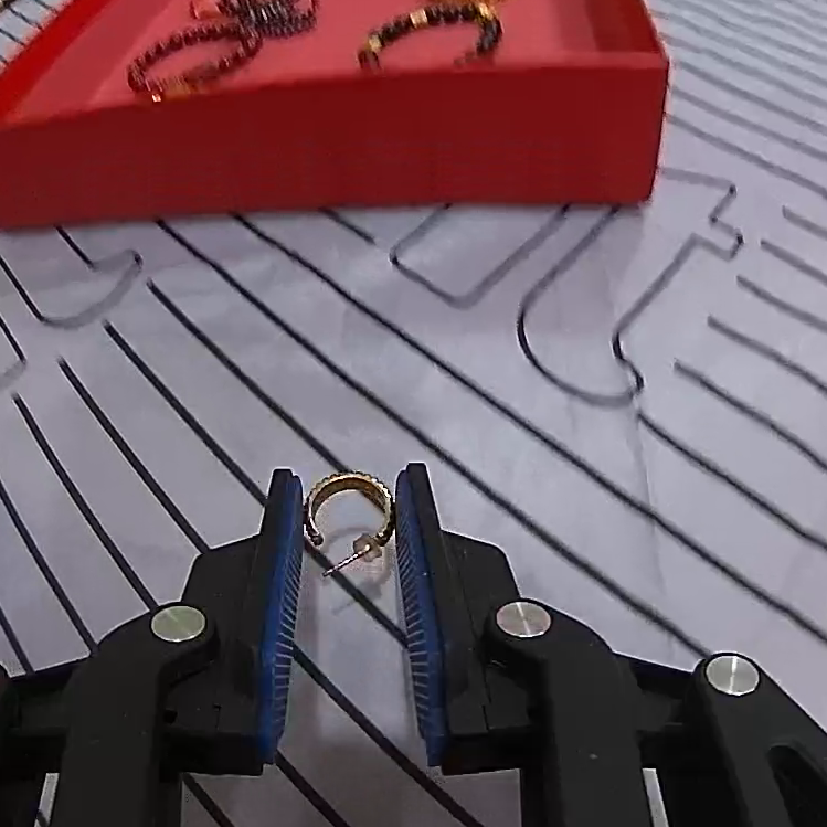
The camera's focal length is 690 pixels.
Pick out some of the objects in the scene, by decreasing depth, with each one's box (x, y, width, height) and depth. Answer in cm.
1. black beaded bracelet: [127, 21, 135, 81], 29.7 cm
2. black beaded bracelet: [358, 2, 144, 66], 27.4 cm

